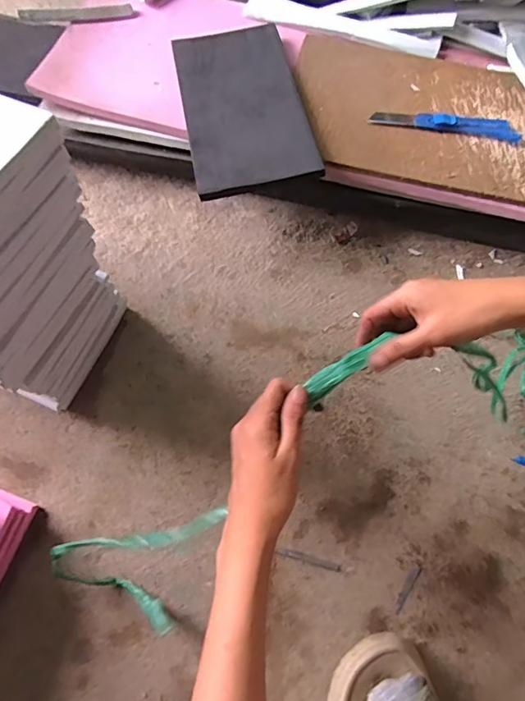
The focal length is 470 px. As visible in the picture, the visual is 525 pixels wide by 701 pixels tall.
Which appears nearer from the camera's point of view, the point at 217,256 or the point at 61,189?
the point at 61,189

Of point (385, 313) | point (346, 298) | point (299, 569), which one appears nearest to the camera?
point (385, 313)

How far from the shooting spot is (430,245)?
663 millimetres

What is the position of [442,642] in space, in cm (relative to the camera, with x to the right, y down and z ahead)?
(18.7, 30.3, 49.1)

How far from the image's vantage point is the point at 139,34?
68.5 centimetres

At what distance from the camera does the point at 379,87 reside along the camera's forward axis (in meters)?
0.64

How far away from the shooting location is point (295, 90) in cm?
62.3

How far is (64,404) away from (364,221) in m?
0.47

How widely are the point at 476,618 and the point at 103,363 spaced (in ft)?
1.68

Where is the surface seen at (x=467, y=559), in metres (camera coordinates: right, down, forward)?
(0.226, 0.230, 0.520)

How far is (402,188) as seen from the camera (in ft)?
1.96

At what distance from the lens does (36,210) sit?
1.194ft

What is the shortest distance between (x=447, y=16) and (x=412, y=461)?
61.4 centimetres

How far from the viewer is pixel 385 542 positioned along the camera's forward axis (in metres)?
0.53

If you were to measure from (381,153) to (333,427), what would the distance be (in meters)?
0.35

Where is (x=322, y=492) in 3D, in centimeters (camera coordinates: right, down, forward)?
(6.9, 16.4, 54.2)

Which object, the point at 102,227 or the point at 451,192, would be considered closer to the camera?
the point at 451,192

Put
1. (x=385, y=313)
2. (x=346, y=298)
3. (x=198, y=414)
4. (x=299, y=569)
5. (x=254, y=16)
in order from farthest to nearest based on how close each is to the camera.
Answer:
1. (x=254, y=16)
2. (x=346, y=298)
3. (x=198, y=414)
4. (x=299, y=569)
5. (x=385, y=313)

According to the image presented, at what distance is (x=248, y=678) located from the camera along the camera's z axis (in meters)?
0.29

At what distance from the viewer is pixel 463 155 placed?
1.976 ft

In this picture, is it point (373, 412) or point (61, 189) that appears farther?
point (373, 412)

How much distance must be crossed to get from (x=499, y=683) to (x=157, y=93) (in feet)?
2.64

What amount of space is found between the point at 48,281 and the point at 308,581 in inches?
16.02
